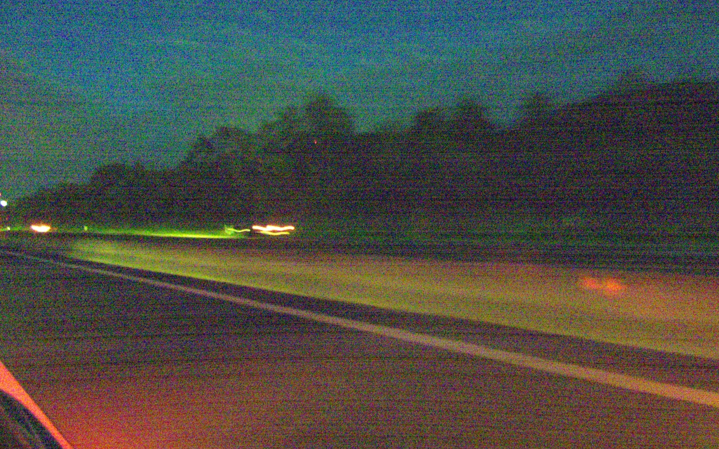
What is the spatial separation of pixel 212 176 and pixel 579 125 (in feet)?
167

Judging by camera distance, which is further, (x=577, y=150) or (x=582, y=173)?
(x=577, y=150)

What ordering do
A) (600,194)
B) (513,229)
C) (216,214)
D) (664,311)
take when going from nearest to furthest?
1. (664,311)
2. (600,194)
3. (513,229)
4. (216,214)

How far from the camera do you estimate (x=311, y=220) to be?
43697 millimetres

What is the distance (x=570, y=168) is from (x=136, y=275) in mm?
29901

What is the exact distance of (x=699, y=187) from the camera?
2314 cm

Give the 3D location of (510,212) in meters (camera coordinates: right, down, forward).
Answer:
(10.97, -0.87, 30.17)

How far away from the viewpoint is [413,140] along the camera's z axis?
46.9 m

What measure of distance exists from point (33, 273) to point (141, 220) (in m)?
62.3

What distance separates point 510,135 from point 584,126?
310 inches

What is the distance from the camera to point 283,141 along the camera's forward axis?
50.9 metres

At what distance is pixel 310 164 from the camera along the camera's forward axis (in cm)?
5087

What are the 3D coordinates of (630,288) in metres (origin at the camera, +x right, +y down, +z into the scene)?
(3.15, 0.73, 4.86)

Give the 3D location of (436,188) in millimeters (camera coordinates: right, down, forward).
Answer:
(6233, -2772, 33217)

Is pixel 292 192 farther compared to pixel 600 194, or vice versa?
pixel 292 192

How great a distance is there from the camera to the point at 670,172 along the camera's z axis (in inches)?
908

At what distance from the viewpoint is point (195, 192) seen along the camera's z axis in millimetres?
61113

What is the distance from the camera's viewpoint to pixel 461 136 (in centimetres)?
4167

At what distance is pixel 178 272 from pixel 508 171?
2984cm

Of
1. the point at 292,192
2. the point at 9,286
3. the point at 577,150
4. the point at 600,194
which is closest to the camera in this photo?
the point at 9,286

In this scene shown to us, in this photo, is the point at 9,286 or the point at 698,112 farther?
the point at 698,112

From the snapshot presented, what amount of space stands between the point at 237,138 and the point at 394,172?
47681mm

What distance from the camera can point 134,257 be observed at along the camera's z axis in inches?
558
